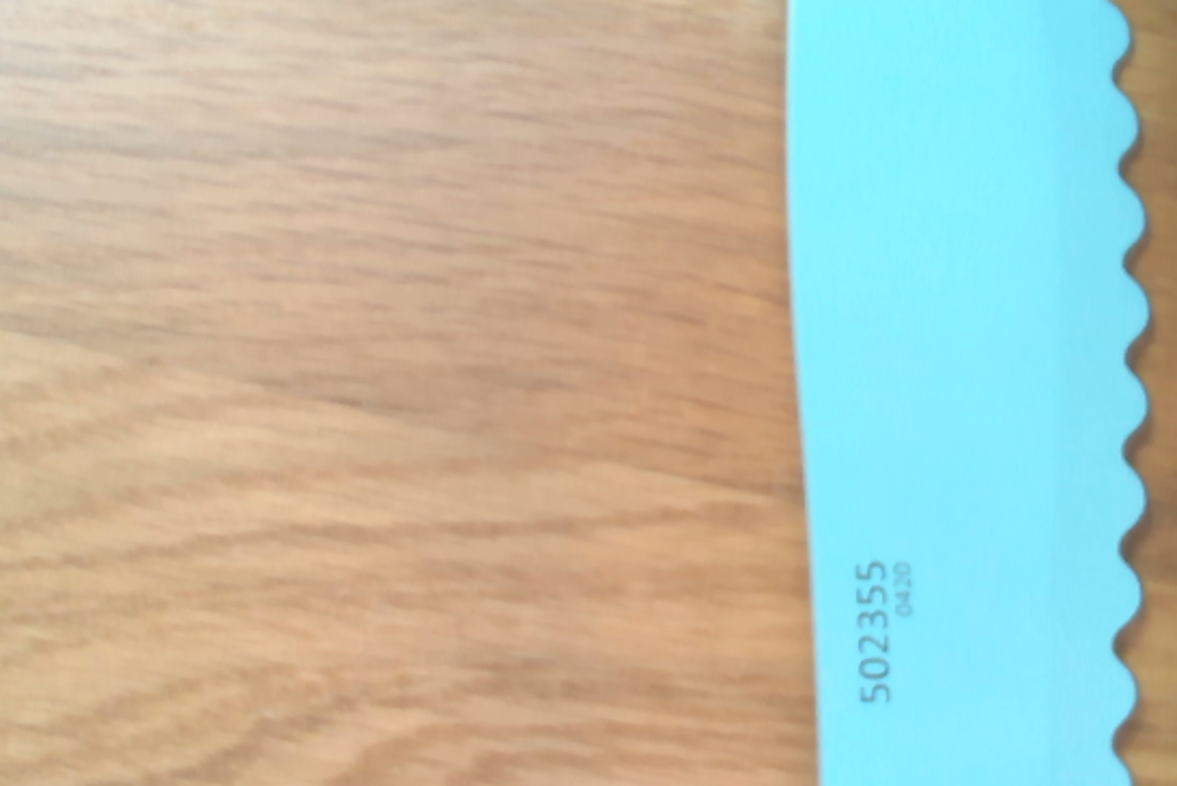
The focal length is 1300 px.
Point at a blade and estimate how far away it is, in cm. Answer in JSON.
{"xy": [967, 218], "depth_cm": 13.4}
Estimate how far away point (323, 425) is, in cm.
13.7
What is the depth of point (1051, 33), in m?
0.135
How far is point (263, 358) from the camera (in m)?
0.137
